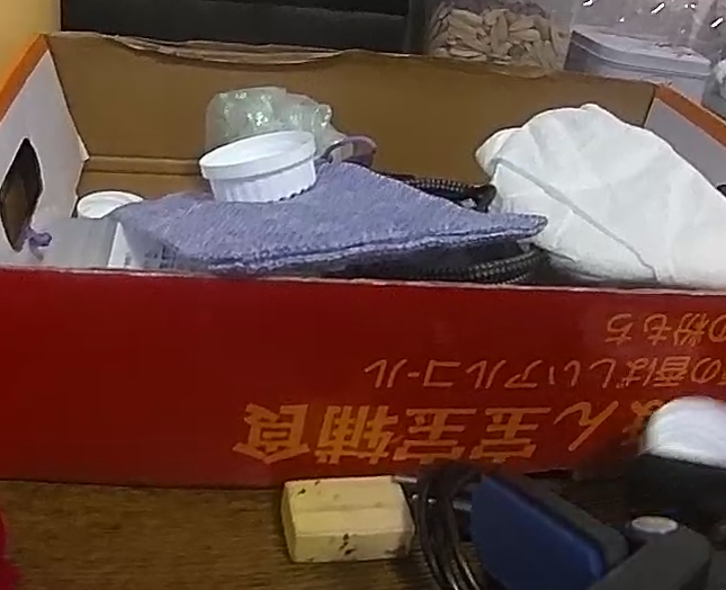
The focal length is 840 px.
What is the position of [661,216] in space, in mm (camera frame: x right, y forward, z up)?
(102, 272, 25)

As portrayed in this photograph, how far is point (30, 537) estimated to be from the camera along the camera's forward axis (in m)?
0.199

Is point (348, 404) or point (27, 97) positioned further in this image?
point (27, 97)

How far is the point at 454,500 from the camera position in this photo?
8.41 inches

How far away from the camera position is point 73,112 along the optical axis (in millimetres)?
382

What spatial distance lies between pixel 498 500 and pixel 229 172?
17.4cm

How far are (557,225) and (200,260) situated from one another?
0.419ft

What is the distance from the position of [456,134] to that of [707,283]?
19.6 centimetres

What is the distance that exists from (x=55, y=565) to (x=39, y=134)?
195 millimetres

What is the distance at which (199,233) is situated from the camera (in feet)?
0.722

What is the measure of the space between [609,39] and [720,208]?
13.88 inches

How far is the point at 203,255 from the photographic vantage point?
7.93 inches

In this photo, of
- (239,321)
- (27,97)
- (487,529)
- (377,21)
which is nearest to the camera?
(487,529)

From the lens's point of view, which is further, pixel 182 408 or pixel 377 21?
pixel 377 21

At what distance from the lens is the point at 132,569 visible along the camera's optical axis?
19.8cm

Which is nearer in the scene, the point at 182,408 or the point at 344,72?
the point at 182,408

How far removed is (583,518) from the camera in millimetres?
115

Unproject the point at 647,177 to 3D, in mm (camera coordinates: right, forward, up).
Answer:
(104, 290, 41)

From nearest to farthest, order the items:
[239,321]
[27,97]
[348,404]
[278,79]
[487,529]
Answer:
[487,529] < [239,321] < [348,404] < [27,97] < [278,79]

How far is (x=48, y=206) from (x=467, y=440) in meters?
0.192

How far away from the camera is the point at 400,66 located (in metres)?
0.401

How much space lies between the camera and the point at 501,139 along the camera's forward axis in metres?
0.323

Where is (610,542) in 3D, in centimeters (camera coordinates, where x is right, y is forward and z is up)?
(3.4, 10.6, -3.3)
